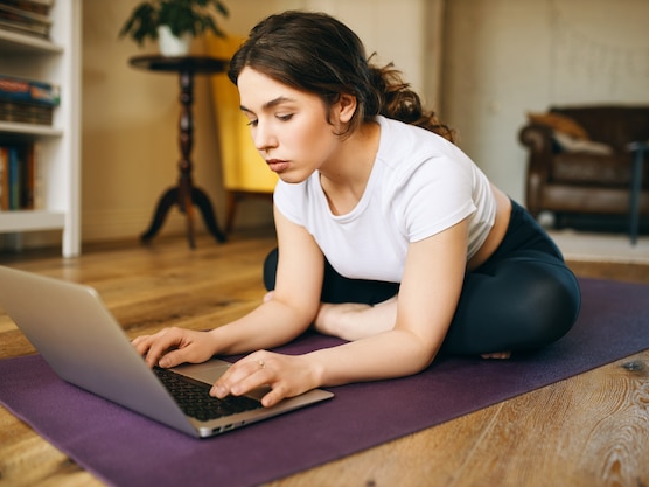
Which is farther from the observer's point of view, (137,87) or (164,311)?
(137,87)

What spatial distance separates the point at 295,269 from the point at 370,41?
3583 millimetres

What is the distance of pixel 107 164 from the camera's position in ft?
10.9

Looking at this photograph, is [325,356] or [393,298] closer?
[325,356]

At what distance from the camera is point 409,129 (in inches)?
45.6

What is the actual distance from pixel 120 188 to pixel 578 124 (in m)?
3.26

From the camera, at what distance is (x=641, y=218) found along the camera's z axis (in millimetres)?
4417

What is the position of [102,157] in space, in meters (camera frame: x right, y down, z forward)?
(-1.05, -0.41, 3.28)

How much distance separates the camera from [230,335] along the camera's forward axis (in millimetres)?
1178

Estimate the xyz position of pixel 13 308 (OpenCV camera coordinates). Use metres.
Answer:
(-0.44, 0.09, 0.99)

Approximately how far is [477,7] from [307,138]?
205 inches

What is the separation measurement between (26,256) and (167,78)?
1405 millimetres

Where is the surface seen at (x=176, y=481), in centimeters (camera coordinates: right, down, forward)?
(-16, 25, 73)

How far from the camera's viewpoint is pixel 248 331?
48.0 inches

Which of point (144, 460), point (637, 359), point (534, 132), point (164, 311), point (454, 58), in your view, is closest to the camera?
point (144, 460)

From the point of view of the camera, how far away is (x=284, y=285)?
1.31 metres

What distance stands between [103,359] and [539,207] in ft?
12.6

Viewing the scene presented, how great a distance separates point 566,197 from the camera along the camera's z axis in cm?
424

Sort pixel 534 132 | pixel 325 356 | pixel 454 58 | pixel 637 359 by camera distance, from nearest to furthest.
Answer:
pixel 325 356, pixel 637 359, pixel 534 132, pixel 454 58

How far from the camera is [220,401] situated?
93cm

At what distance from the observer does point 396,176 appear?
43.2 inches

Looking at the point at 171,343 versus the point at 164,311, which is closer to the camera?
the point at 171,343

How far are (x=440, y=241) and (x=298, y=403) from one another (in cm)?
32
